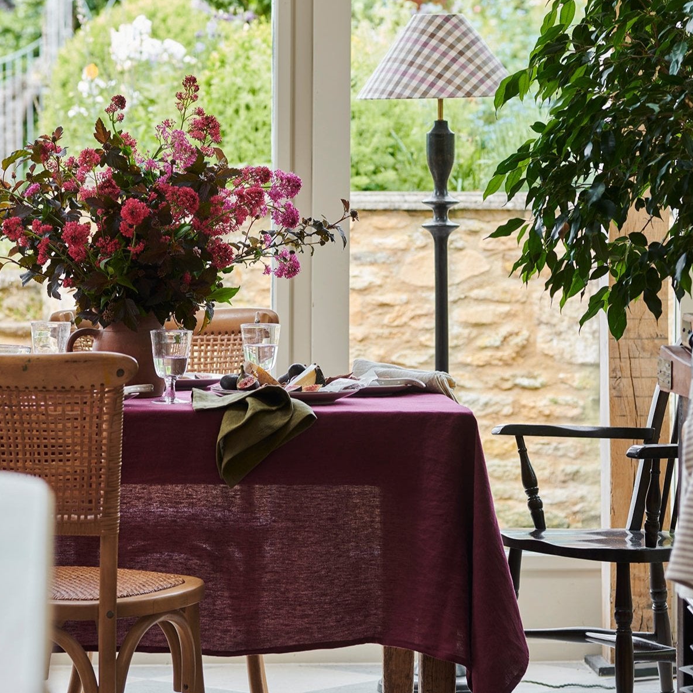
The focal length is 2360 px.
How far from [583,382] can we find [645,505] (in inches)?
65.9

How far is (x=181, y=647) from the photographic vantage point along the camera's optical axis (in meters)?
4.32

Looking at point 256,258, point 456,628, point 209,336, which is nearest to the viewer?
point 456,628

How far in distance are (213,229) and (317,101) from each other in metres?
2.22

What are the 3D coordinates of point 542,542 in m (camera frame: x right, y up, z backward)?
(0.43, -0.43, -5.15)

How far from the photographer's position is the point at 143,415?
4228 millimetres

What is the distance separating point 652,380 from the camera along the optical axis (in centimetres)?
674

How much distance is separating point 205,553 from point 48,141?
0.98 meters

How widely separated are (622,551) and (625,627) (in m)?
0.16

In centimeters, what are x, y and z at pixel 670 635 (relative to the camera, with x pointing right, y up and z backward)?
(76, -68, -553)

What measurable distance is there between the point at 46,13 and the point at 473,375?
1.66 metres

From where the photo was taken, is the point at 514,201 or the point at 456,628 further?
the point at 514,201

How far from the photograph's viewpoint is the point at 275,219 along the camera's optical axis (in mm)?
4994

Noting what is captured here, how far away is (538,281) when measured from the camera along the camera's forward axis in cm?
709

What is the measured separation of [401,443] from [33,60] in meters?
3.10

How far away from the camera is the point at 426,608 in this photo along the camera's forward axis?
4.16 meters

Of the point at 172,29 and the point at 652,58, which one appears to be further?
the point at 172,29

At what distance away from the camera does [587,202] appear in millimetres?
4692

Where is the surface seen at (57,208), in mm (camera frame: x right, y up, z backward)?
(-572, 272, -4659)

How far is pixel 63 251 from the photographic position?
183 inches

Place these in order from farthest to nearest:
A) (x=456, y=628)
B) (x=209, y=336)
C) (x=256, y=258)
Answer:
(x=209, y=336) > (x=256, y=258) > (x=456, y=628)

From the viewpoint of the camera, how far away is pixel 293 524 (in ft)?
14.1

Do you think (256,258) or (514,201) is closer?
(256,258)
